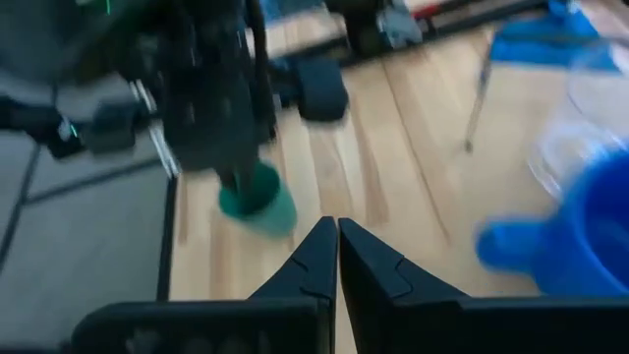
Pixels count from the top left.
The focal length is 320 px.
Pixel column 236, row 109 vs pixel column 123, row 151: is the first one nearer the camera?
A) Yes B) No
A)
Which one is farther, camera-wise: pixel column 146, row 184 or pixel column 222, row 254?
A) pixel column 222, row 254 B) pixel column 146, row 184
B)
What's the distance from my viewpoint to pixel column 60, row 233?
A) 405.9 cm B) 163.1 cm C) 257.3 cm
B)
